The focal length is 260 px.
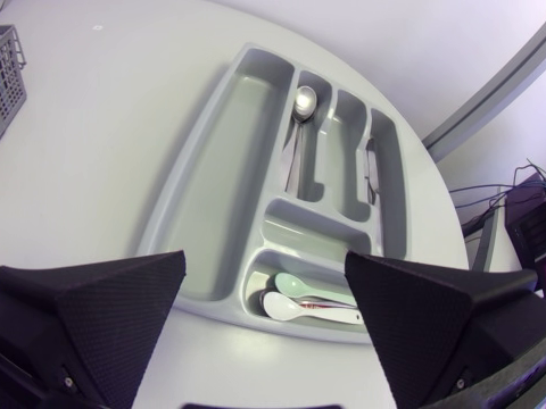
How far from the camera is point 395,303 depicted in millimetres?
67

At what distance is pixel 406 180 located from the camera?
336mm

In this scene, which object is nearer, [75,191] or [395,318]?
[395,318]

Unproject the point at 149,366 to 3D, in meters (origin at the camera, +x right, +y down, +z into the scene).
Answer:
(-0.103, 0.140, 0.170)

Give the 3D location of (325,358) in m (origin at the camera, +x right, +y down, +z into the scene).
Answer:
(0.056, 0.162, 0.234)

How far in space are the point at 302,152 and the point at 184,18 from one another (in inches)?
15.07

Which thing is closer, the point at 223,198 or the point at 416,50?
the point at 223,198

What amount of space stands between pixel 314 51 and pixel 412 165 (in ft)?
1.116

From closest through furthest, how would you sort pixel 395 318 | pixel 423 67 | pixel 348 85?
pixel 395 318 → pixel 348 85 → pixel 423 67

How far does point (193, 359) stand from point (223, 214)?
146 millimetres

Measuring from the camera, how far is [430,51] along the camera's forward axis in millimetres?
523

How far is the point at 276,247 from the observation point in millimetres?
223

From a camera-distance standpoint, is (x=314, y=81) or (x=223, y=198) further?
(x=314, y=81)

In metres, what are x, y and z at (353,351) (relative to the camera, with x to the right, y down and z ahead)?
(0.090, 0.167, 0.248)

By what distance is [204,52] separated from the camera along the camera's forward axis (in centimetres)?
37.1

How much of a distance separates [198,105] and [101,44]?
226 mm

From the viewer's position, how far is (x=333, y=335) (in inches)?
8.52

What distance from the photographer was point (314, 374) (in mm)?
221

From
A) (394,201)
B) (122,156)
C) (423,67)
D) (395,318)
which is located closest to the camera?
(395,318)

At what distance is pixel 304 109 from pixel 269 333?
30.2 centimetres

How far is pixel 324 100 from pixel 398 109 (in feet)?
1.661

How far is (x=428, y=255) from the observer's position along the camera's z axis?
368 mm

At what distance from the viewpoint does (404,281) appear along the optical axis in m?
0.064
